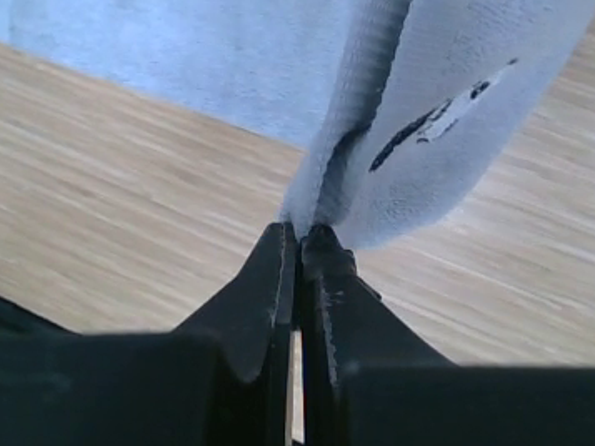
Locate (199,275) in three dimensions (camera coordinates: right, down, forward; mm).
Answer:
(-62, 32, 421)

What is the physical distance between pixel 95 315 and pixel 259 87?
0.215 m

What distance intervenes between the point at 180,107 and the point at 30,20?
0.109m

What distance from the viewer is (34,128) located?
42.0 centimetres

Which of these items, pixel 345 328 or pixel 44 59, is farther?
pixel 44 59

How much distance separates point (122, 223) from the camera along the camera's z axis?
426 millimetres

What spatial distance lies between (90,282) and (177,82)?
0.165 metres

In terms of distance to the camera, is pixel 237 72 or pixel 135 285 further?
pixel 135 285

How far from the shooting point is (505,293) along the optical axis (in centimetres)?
35.5

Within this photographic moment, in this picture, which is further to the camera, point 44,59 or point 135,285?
point 135,285

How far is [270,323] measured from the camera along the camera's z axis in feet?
0.288

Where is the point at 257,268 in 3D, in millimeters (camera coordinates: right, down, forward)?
(-7, 8, 112)

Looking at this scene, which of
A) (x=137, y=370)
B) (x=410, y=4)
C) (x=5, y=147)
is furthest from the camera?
(x=5, y=147)

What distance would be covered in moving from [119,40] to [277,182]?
4.84 inches

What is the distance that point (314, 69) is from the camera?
33.3cm

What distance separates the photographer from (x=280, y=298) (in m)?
0.098

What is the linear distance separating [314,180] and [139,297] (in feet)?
1.089

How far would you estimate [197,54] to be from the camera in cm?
35.3

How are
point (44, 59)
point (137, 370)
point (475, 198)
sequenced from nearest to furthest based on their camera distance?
point (137, 370)
point (475, 198)
point (44, 59)

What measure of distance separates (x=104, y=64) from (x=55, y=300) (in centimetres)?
18.3

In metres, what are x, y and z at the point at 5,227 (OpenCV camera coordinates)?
(-0.204, 0.002, 0.463)

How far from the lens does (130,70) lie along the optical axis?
1.237 ft

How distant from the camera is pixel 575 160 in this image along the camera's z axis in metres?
0.314
